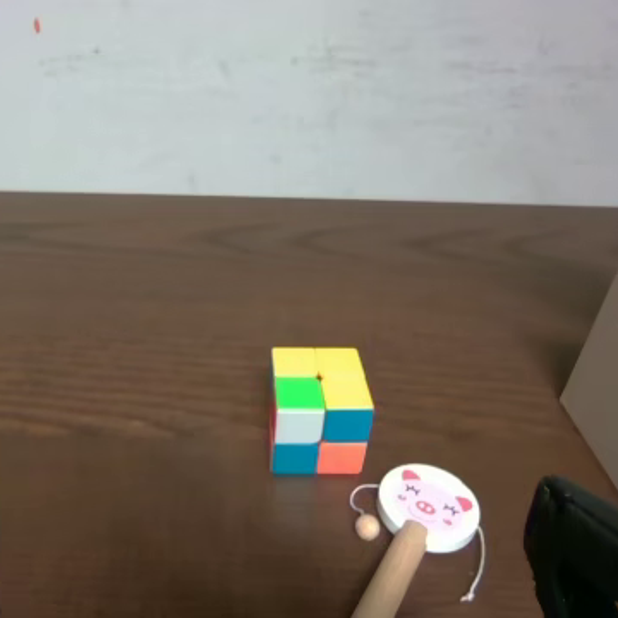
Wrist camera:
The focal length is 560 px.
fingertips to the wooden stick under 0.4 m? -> yes
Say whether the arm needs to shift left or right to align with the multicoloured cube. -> right
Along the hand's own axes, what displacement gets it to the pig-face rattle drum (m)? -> 0.087 right, 0.139 down, 0.132 forward
